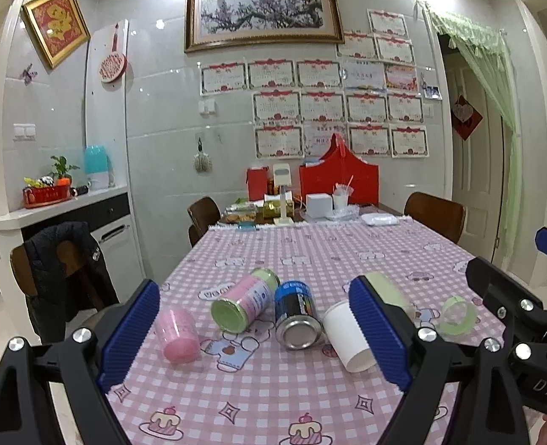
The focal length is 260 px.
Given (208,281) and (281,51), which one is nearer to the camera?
(208,281)

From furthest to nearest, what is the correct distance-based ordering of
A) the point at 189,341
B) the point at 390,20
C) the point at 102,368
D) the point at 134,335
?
1. the point at 390,20
2. the point at 189,341
3. the point at 134,335
4. the point at 102,368

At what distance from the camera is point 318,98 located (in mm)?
1366

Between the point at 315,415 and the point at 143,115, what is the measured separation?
5.540 feet

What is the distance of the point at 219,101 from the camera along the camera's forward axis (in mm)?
1375

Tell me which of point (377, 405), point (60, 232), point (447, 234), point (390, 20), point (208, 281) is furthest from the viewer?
point (390, 20)

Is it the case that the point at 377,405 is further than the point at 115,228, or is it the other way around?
the point at 115,228

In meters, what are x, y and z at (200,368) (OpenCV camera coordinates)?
(-0.098, 0.207, 0.316)

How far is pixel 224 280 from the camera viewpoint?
0.583 m

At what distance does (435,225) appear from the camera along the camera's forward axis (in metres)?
0.966

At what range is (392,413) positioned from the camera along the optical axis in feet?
0.719

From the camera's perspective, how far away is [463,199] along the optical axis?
2037mm

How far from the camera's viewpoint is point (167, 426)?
0.212m

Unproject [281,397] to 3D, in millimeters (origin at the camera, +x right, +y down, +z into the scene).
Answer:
(14, 216, 270)

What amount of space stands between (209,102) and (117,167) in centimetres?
73.4

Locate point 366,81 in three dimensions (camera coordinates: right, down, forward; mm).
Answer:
(574, -831, 1327)

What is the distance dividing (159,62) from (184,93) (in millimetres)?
303

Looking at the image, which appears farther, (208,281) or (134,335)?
(208,281)

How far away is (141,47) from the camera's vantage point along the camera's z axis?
1.263m

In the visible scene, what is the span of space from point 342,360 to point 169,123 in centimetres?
152.7

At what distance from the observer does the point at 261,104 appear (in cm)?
137.8

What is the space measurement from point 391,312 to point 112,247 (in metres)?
1.566

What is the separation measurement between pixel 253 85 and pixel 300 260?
111.8cm
